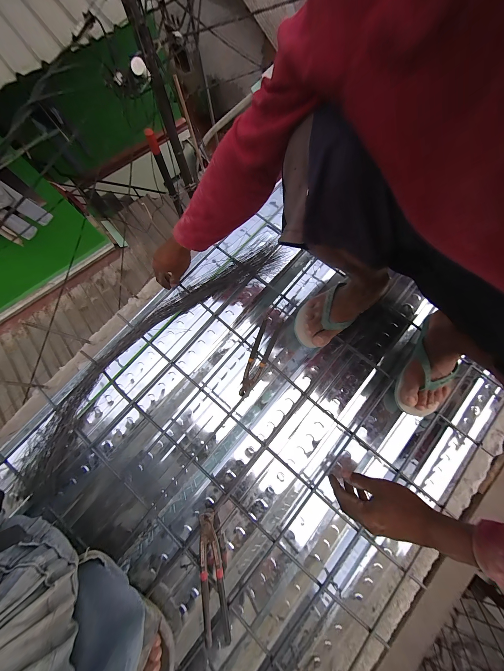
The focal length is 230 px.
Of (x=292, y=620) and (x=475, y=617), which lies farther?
(x=475, y=617)

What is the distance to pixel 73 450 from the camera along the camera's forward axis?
1.721 ft

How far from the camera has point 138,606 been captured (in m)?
0.396

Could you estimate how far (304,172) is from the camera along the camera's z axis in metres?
0.200

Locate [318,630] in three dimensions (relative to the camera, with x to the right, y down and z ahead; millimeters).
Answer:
(134, 594, 454)

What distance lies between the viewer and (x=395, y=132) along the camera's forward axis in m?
0.156

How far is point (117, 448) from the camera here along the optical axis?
53.4cm

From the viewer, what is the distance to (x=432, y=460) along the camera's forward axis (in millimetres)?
549

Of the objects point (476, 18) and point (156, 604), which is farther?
point (156, 604)

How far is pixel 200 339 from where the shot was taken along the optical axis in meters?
0.584

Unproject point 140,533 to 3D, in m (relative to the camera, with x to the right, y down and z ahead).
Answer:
(-0.260, 0.464, 0.527)

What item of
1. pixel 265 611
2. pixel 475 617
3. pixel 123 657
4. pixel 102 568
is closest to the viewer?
pixel 123 657

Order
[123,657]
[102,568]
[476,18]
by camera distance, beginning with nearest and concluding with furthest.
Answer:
[476,18] < [123,657] < [102,568]

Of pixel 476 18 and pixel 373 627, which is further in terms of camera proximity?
pixel 373 627

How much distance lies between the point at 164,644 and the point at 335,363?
2.140ft

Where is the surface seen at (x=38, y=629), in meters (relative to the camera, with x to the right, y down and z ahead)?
(-0.259, 0.358, 0.274)

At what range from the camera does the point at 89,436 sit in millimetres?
533

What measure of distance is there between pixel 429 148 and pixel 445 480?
26.54 inches

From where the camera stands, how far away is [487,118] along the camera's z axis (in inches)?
5.35

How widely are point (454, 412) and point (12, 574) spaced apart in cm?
85.9

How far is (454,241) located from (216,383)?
57.0cm

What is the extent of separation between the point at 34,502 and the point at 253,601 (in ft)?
1.712

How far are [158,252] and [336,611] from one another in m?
0.836
